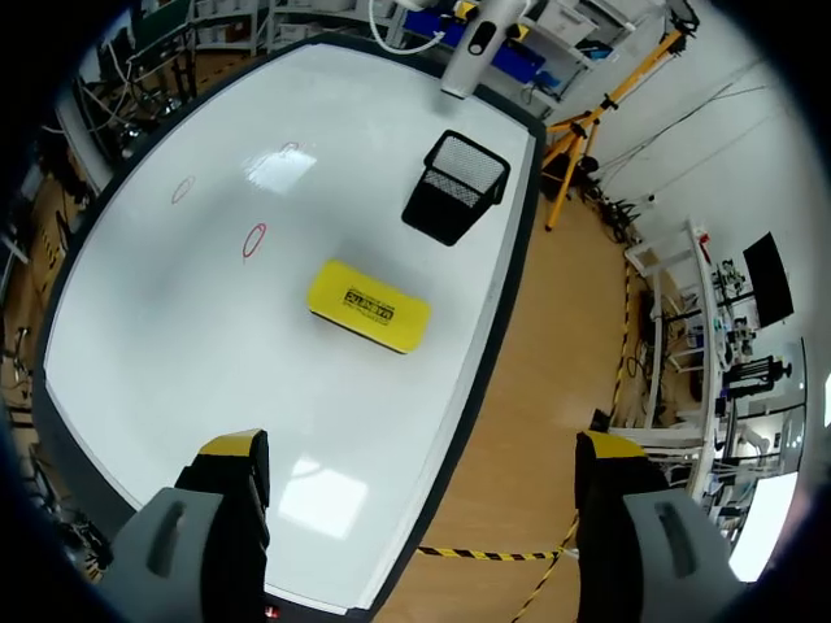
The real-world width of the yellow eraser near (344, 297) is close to 0.052 meters.
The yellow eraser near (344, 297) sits 0.236 meters from the camera.
